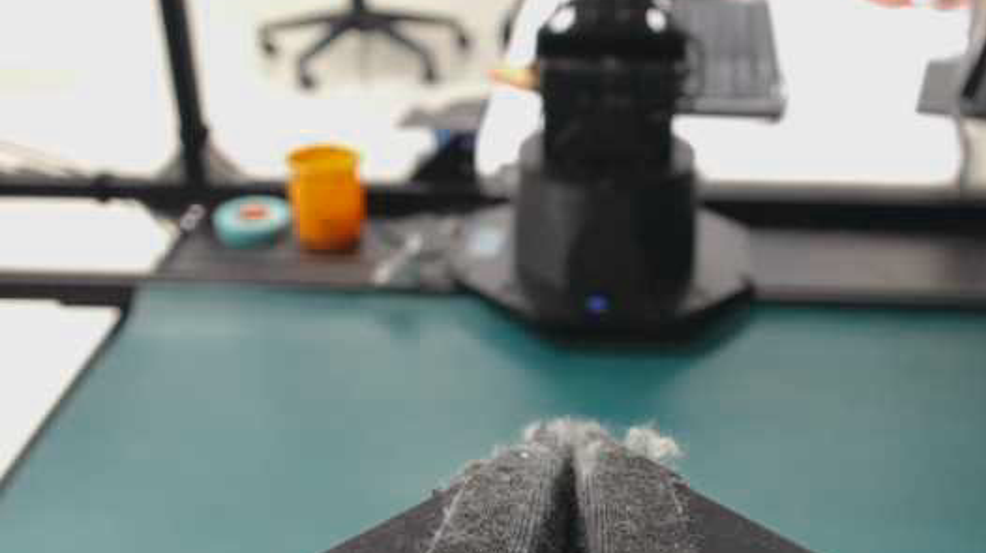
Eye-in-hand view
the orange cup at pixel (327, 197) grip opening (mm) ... 49
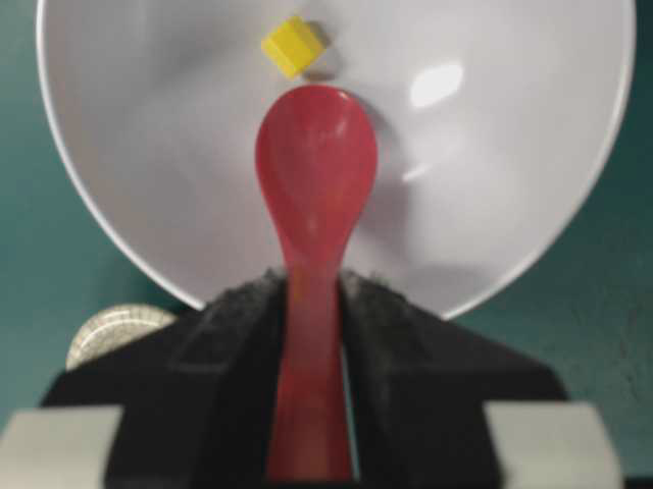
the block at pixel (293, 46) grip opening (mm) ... 15
